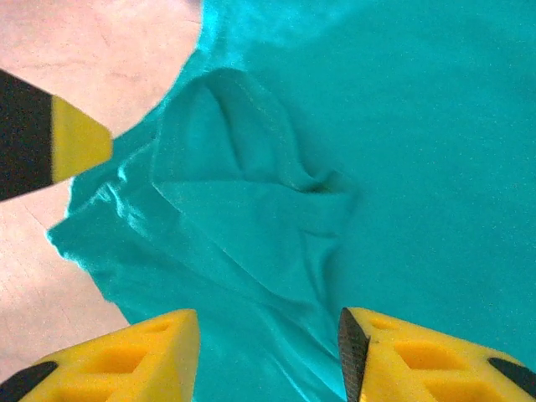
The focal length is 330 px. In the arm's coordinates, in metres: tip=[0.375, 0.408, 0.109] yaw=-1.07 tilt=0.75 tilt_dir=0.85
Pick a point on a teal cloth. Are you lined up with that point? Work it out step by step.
Teal cloth: at (333, 158)
Spot straight below the gripper: (317, 305)
Offset right in the image ≈ 0.012 m
Offset up in the image ≈ 0.081 m
Image right, in the arm's axes = (cos(yaw), sin(yaw)) = (cos(-1.07), sin(-1.07)) = (0.480, -0.877)
Image up, in the arm's axes = (-sin(yaw), cos(yaw)) = (0.877, 0.480)
Move = offset right · image right + offset up · image up = 0.012 · (0.480, -0.877) + 0.081 · (0.877, 0.480) = (0.077, 0.028) m
New position = tip + move = (0.375, 0.408) + (0.077, 0.028) = (0.452, 0.436) m
Length of the move = √(0.077² + 0.028²) = 0.082 m
Lined up (within 0.02 m)? 0.082 ≥ 0.02, so no
